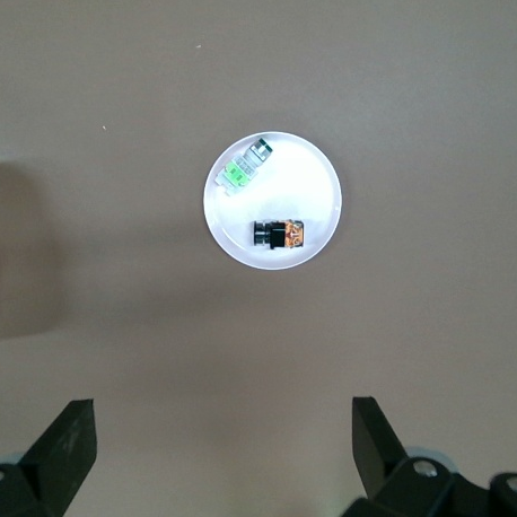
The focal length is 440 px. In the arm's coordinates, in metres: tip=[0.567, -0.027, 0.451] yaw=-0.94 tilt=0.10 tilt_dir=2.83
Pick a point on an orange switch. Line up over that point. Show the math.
Orange switch: pixel (280, 235)
Going straight down, the gripper lands at: (267, 235)
Offset right in the image: about 0.017 m
Offset up in the image: about 0.001 m
Image right, in the arm's axes = (cos(yaw), sin(yaw)) = (cos(-0.94), sin(-0.94)) = (0.590, -0.808)
Image up, in the arm's axes = (-sin(yaw), cos(yaw)) = (0.808, 0.590)
Move = offset right * image right + offset up * image up = 0.017 * (0.590, -0.808) + 0.001 * (0.808, 0.590) = (0.011, -0.013) m
New position = tip + move = (0.567, -0.027) + (0.011, -0.013) = (0.578, -0.040) m
Distance to move = sqrt(0.011^2 + (-0.013)^2) = 0.017 m
Lined up already (within 0.02 m)? 0.017 < 0.02, so yes
